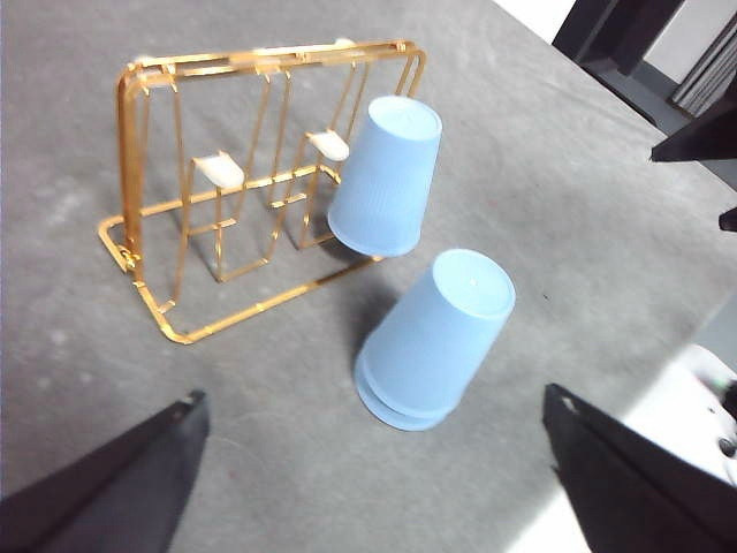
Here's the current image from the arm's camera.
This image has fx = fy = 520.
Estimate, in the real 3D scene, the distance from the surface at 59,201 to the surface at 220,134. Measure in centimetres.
~17.0 cm
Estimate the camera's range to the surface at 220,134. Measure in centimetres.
Around 53.3 cm.
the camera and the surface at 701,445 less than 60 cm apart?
yes
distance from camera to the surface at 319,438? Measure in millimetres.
Approximately 368 mm.
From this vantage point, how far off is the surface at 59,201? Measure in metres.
It's 0.420 m away.
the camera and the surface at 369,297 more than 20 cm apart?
yes
